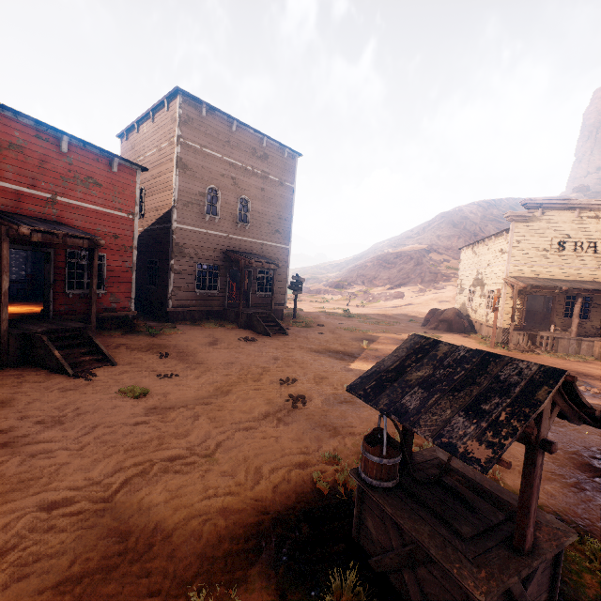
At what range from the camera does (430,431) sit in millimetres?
2301

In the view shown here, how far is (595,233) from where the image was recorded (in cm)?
1769

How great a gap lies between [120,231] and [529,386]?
13863 mm

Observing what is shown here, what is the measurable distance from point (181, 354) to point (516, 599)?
9.78 m

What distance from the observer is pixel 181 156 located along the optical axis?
47.0 ft

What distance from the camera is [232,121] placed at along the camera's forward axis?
16.1 meters

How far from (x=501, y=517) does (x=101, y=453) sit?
17.0 feet

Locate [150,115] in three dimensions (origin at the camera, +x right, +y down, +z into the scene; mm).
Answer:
(-8037, -9902, 16125)

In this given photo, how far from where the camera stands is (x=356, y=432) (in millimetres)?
5789

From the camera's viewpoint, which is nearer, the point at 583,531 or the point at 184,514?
the point at 184,514

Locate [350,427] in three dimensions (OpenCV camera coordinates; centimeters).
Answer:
(100, 253, 597)

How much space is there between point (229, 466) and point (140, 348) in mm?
7178

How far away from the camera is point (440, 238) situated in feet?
206

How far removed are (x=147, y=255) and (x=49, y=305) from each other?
6.80 m

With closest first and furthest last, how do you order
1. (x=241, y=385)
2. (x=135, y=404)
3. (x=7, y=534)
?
(x=7, y=534), (x=135, y=404), (x=241, y=385)

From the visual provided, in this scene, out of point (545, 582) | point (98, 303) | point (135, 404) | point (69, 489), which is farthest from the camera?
point (98, 303)

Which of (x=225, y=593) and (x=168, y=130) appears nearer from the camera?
(x=225, y=593)

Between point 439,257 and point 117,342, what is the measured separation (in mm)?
55205

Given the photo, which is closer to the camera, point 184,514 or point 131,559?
point 131,559

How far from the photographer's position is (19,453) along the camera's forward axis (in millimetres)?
4422

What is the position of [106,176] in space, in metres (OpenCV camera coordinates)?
(-7.40, -4.75, 11.46)

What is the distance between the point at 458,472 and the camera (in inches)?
138

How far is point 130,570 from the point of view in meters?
2.88
